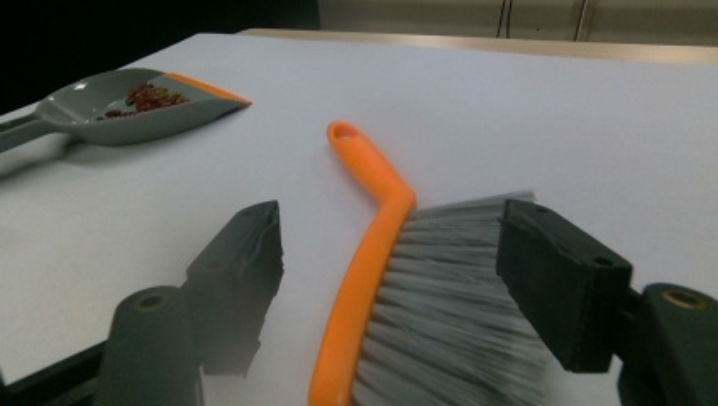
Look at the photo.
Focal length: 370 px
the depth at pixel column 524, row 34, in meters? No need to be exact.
1.30 meters

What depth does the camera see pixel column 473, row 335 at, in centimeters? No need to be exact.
13 centimeters

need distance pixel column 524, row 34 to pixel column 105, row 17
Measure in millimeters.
1254 millimeters

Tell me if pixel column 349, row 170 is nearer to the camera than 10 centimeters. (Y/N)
N

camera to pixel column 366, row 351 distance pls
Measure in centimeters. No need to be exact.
13 centimeters

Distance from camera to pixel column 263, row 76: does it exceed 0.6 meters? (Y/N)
N

